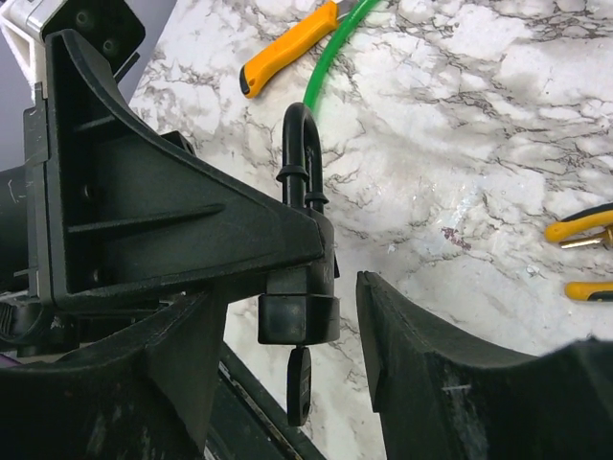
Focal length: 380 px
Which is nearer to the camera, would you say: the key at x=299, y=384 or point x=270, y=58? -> the key at x=299, y=384
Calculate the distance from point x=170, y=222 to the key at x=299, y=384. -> approx. 0.073 m
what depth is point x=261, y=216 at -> approx. 0.125 m
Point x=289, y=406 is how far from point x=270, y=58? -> approx. 0.354 m
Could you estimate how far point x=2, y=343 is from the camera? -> approx. 0.341 m
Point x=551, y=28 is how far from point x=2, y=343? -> approx. 0.526 m
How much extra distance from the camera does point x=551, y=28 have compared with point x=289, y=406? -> approx. 0.134 m
